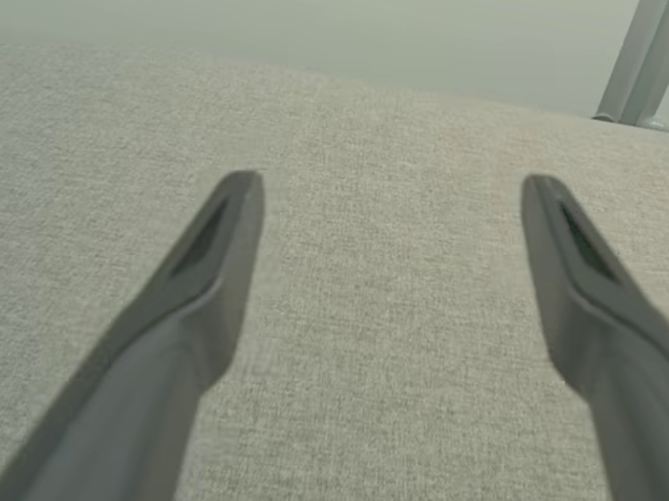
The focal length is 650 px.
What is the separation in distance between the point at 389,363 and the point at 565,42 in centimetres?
57.1

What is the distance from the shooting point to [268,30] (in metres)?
0.711

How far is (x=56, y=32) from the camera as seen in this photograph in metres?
0.741

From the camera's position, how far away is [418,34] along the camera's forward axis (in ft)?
2.278

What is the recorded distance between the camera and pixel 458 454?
0.220 meters

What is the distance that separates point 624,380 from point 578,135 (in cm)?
37.0

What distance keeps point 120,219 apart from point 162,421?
0.225 metres

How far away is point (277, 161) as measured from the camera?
0.330 m

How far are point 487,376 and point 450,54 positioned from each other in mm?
540

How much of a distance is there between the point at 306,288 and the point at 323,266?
0.015 m

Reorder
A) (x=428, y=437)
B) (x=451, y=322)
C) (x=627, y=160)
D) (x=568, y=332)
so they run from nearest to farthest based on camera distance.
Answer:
1. (x=568, y=332)
2. (x=428, y=437)
3. (x=451, y=322)
4. (x=627, y=160)

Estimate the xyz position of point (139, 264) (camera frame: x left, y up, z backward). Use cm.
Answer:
(7.8, -0.5, -26.5)

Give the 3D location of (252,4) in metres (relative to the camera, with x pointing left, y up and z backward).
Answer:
(0.091, 0.276, -0.692)

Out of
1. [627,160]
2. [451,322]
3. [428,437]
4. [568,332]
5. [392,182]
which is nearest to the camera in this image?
[568,332]

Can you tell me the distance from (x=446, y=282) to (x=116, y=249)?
0.453 ft

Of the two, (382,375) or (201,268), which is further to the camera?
(382,375)

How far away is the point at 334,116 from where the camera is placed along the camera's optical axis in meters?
0.378

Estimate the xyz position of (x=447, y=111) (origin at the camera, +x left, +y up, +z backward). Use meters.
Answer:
(-0.076, 0.092, -0.411)

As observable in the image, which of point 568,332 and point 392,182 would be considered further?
point 392,182

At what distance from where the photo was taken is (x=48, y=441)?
66 millimetres

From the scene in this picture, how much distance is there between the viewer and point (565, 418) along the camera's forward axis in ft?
0.763

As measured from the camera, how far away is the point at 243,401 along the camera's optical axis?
22.5 centimetres

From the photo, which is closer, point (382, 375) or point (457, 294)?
point (382, 375)
